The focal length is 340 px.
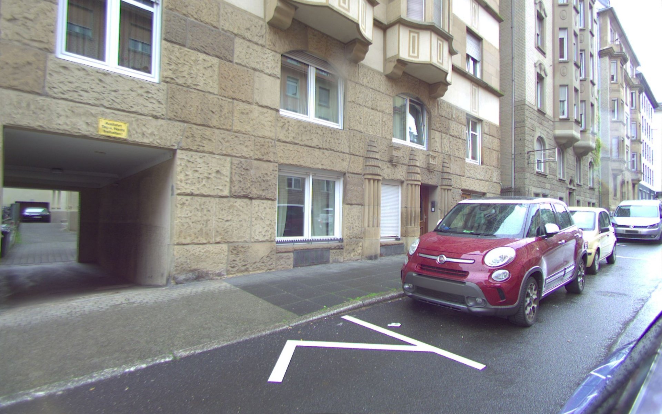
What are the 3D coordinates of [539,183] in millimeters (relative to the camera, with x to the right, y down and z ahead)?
(10994, -993, 17637)

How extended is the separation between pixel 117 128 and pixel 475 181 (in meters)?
11.8

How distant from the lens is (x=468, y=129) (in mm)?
13421

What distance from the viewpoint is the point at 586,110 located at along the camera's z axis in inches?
871

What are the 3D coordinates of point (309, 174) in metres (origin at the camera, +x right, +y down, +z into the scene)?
(-0.41, -0.66, 8.12)

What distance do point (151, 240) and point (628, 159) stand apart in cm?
3872

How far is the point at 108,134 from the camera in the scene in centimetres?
527

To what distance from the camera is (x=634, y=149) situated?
121 ft

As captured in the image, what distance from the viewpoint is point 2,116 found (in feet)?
14.8

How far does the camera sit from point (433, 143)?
36.9 feet

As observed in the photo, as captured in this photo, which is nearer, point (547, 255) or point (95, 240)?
point (547, 255)

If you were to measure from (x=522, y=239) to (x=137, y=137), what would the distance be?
19.5ft

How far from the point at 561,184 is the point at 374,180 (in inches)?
654

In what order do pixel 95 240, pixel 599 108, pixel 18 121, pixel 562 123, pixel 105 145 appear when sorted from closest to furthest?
pixel 18 121 < pixel 105 145 < pixel 95 240 < pixel 562 123 < pixel 599 108

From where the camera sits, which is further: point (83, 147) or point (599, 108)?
point (599, 108)

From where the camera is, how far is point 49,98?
15.9 ft

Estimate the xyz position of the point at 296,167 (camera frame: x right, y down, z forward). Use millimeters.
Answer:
(-692, -772, 7830)

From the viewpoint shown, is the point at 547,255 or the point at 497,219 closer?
the point at 547,255

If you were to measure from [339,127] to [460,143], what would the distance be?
5852 millimetres

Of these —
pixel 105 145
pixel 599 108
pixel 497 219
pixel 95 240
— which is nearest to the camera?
pixel 105 145

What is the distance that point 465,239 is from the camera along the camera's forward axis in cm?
461

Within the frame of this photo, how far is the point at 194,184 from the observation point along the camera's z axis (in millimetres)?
6145

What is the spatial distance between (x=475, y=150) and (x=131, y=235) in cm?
1265
